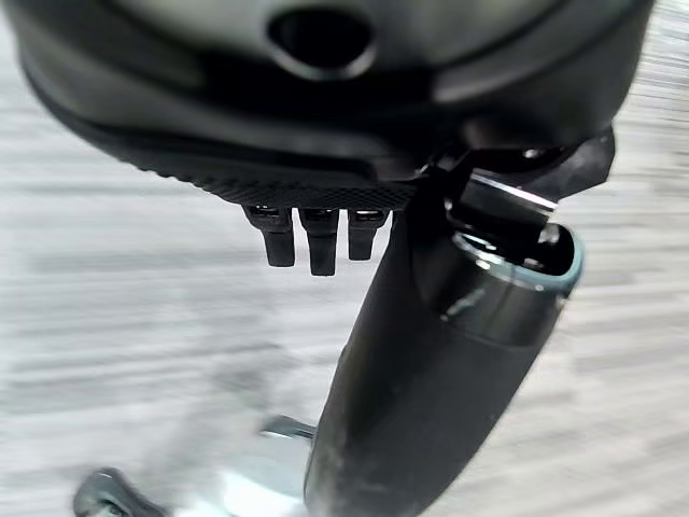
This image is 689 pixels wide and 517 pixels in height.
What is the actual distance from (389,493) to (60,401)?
1.937 feet

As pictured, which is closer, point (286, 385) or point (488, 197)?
point (488, 197)

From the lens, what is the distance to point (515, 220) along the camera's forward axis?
62 millimetres

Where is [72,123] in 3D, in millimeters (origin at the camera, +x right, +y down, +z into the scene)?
(-48, -25, 54)

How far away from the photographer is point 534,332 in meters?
0.06

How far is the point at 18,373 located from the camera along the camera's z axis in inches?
18.05

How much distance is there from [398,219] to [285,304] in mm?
458

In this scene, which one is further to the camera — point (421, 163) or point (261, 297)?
point (261, 297)

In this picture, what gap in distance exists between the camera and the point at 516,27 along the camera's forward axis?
4.0cm

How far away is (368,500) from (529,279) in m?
0.07

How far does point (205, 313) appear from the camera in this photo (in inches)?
19.68

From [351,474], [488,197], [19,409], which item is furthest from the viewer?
[19,409]

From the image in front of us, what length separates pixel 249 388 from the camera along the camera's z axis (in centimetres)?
49.3

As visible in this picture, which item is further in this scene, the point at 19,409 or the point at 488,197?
the point at 19,409

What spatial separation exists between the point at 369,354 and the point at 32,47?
0.08 m

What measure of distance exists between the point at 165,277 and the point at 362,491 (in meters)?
0.51

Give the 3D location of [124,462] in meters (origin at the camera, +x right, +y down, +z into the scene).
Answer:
(-0.336, 0.273, 0.463)

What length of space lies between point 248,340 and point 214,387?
8.1cm

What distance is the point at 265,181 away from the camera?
7.2 cm

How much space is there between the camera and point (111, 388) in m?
0.47

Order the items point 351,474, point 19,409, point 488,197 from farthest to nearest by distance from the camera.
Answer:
point 19,409 → point 351,474 → point 488,197

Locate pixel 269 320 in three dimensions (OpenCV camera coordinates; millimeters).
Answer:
(-141, 77, 510)

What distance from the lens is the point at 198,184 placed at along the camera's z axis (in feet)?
0.24
